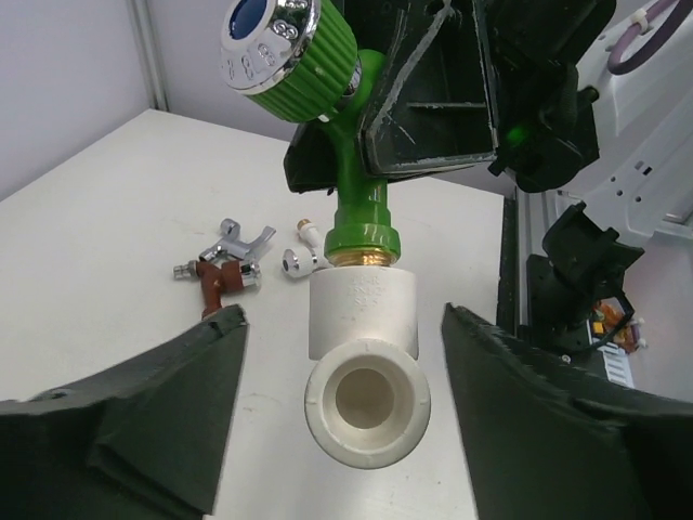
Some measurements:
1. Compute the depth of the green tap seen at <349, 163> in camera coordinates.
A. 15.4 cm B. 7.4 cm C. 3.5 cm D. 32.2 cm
A
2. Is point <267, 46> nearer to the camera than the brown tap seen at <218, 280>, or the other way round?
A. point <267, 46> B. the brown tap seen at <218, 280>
A
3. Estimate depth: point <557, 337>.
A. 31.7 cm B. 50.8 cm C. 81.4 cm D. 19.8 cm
B
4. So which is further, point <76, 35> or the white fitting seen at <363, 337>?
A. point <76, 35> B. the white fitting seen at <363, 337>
A
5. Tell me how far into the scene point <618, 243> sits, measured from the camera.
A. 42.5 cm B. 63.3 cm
A
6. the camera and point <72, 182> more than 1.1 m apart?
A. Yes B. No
B
